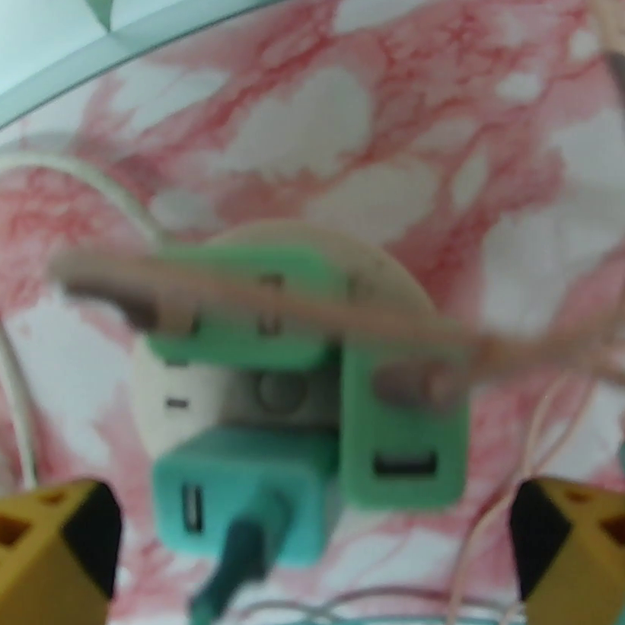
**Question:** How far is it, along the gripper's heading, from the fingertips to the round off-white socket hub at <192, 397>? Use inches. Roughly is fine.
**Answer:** 2 inches.

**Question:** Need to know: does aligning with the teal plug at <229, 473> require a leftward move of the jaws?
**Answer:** Yes.

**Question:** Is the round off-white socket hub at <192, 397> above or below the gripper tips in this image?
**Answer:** In the image, the round off-white socket hub at <192, 397> is above the gripper tips.

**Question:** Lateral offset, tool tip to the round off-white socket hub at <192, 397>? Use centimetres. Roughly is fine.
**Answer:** Left 4 centimetres.

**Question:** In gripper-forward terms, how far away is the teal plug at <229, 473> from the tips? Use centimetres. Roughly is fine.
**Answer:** 1 centimetre.

